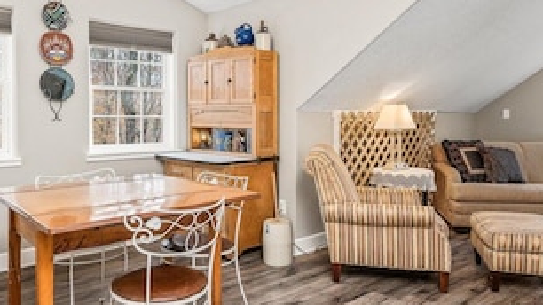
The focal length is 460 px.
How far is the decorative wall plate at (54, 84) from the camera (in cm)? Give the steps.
Opposite edges: (57, 66), (57, 102)
Real size ≈ 29.6 cm
Apparent size = 102 − 66 = 36 px
Depth = focal length × real size / apparent size = 460 × 29.6 / 36 = 378.2 cm
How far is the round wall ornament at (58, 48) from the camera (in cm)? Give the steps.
Opposite edges: (55, 30), (56, 66)
Real size ≈ 29.6 cm
Apparent size = √((56 − 55)² + (66 − 30)²) = 36 px
Depth = focal length × real size / apparent size = 460 × 29.6 / 36 = 378.2 cm
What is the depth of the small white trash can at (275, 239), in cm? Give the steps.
Opposite edges: (276, 216), (278, 267)
Real size ≈ 40.7 cm
Apparent size = √((278 − 276)² + (267 − 216)²) = 51 px
Depth = focal length × real size / apparent size = 460 × 40.7 / 51 = 367.1 cm
